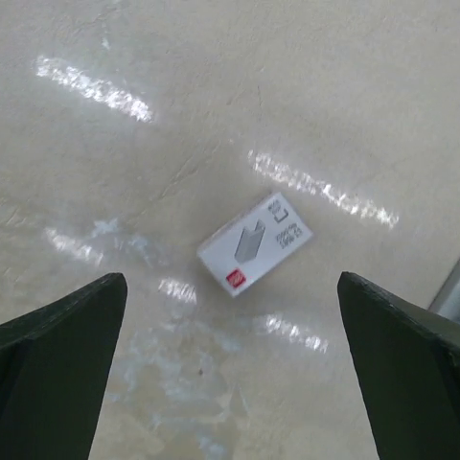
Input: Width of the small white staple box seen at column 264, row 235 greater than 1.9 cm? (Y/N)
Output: Y
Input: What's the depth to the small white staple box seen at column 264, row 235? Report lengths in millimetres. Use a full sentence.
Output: In this image, the depth of the small white staple box seen at column 264, row 235 is roughly 194 mm.
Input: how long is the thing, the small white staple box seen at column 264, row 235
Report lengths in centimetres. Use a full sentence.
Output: The longest visible dimension of the small white staple box seen at column 264, row 235 is 5.3 cm.
